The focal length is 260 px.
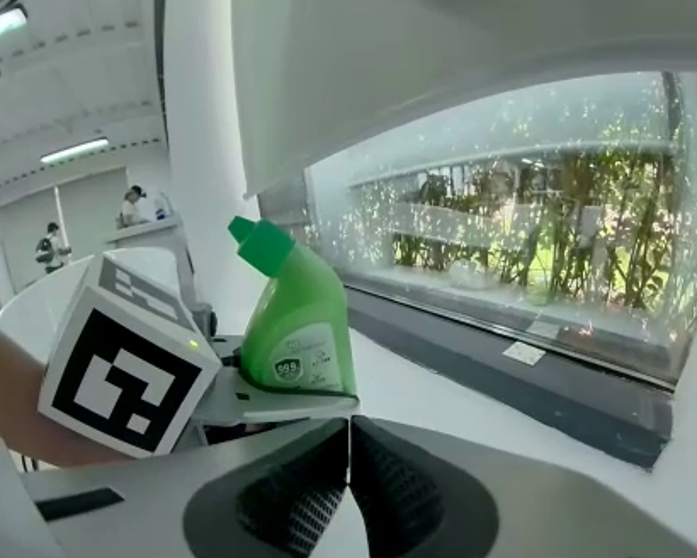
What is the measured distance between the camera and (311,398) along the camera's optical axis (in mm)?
162

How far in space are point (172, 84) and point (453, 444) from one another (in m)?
0.90

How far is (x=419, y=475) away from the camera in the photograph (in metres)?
0.06

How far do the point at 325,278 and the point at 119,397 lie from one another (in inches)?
5.00

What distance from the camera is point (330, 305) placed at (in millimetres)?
164

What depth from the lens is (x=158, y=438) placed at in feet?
0.29

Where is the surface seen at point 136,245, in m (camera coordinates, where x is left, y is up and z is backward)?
(1.237, 0.204, -1.259)

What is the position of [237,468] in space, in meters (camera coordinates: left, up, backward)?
(0.032, -0.054, -0.059)

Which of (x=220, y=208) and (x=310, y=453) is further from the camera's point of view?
(x=220, y=208)

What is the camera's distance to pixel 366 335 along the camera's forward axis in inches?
19.66

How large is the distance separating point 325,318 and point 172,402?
9.8 centimetres

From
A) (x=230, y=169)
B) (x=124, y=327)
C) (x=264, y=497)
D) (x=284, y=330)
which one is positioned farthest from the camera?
(x=230, y=169)

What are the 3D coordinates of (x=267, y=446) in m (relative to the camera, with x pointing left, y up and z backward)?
(0.027, -0.055, -0.074)

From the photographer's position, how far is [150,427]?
85 mm

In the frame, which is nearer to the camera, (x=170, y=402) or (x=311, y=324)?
(x=170, y=402)

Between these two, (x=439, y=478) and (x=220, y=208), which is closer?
(x=439, y=478)

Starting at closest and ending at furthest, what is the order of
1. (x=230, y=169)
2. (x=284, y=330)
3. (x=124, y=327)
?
(x=124, y=327) → (x=284, y=330) → (x=230, y=169)

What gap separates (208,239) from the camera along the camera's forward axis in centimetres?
66.5

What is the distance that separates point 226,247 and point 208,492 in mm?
728

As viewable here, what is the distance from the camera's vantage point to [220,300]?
71.5 centimetres

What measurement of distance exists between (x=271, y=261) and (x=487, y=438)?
27.2 cm

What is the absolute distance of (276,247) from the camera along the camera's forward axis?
0.16 m

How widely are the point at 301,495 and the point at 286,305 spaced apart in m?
0.11
